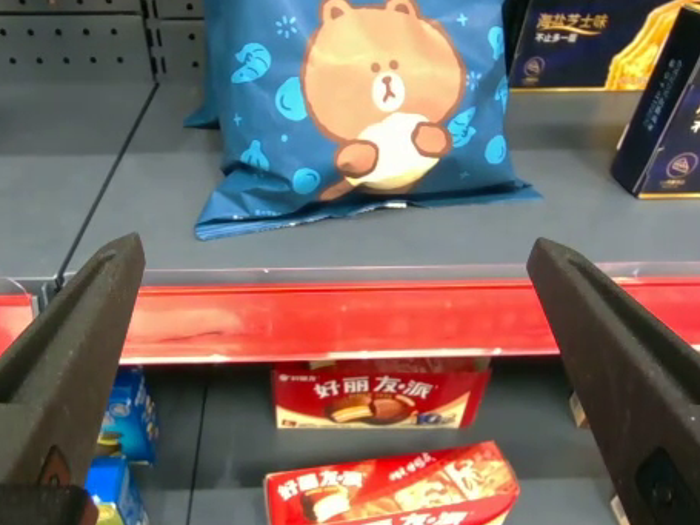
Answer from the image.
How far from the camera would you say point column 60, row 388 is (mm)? 75mm
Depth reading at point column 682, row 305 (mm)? 288mm
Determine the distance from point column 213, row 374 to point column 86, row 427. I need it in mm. 616mm
